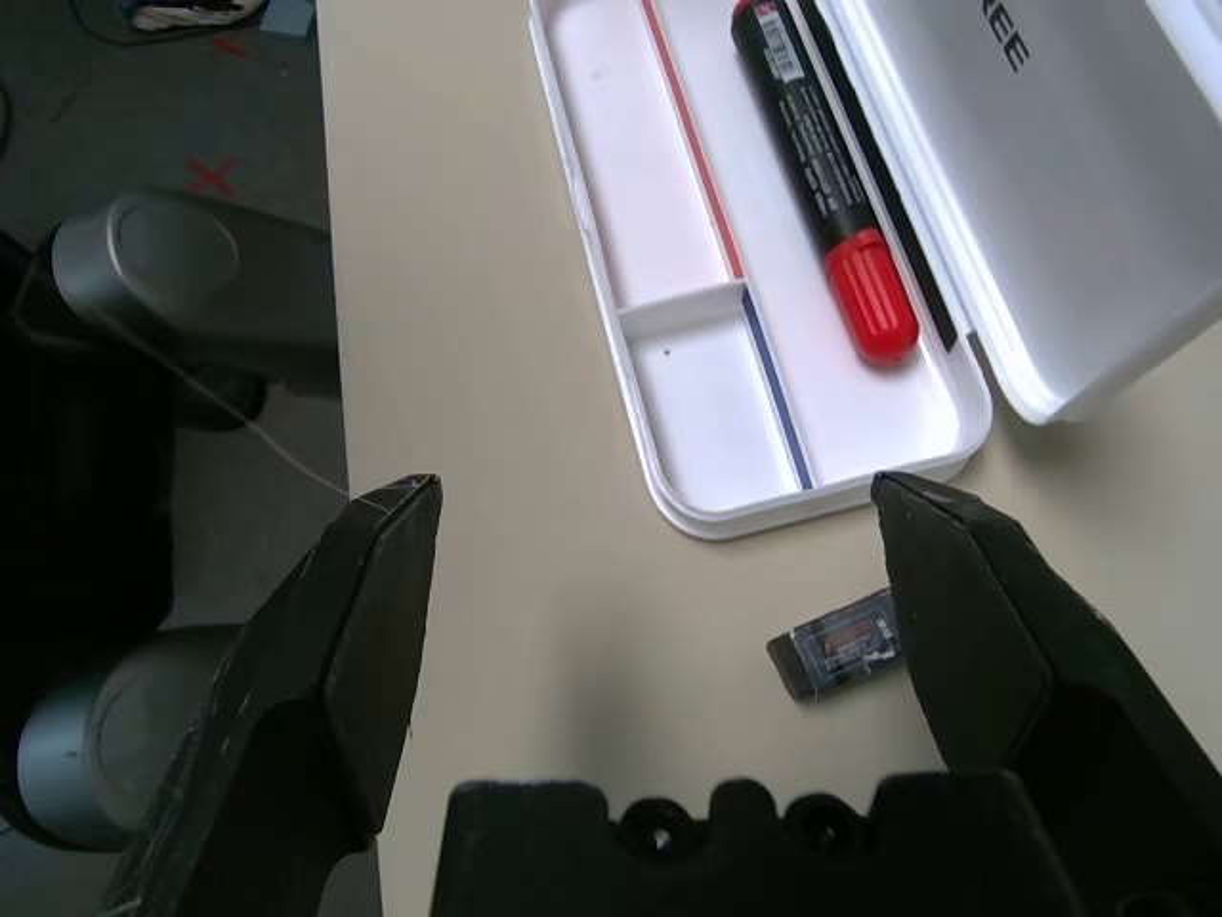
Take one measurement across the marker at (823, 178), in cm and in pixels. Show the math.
True span ≈ 1.7 cm
Opposite edges: (794, 190), (854, 166)
Span in the image = √((854 - 794)² + (190 - 166)²) = 65 px
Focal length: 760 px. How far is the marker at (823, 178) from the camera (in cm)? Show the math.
Depth = focal length · true span / span in the image = 760 · 1.7 / 65 = 19.9 cm
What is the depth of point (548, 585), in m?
0.197
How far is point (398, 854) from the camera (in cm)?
18.2
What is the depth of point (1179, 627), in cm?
17.6
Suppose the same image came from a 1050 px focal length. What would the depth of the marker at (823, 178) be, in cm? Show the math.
Depth = focal length · true span / span in the image = 1050 · 1.7 / 65 = 27.5 cm
